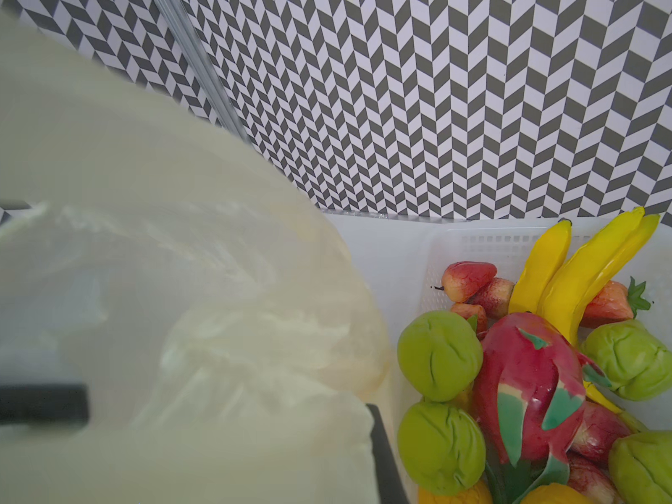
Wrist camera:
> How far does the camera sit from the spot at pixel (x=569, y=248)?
30.6 cm
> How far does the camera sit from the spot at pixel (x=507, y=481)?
22.9 cm
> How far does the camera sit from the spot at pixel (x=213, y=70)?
61.5 cm
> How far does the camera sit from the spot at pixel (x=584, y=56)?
32.5 cm
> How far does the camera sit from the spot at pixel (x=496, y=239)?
36.1 cm
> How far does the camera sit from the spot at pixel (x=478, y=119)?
42.4 cm
